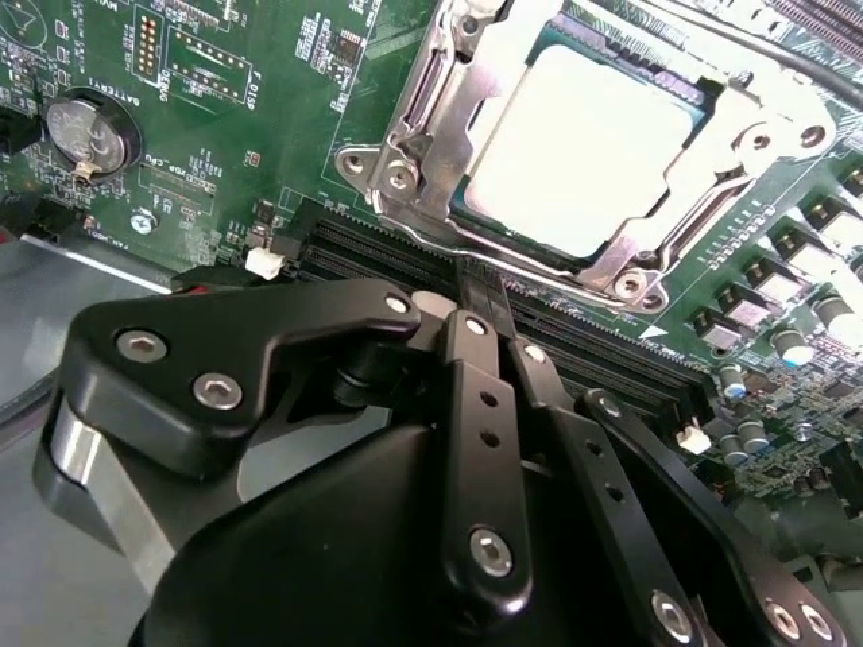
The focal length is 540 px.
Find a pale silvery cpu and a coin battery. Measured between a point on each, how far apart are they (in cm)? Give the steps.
Pale silvery cpu: pixel (580, 142), depth ≈ 12.1 cm
Coin battery: pixel (91, 131), depth ≈ 13.6 cm
Gap across the image ≈ 12.2 cm
Depth gap = 13.6 - 12.1 = 1.5 cm
Straight-line distance = √(gap across the image² + depth gap²) = √(12.2² + 1.5²) = 12.3 cm
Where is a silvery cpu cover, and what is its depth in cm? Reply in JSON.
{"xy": [735, 142], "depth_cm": 11.8}
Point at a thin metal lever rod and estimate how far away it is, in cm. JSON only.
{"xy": [533, 263], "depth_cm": 14.7}
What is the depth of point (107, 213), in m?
0.160
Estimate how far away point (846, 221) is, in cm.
12.7
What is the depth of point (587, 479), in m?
0.083
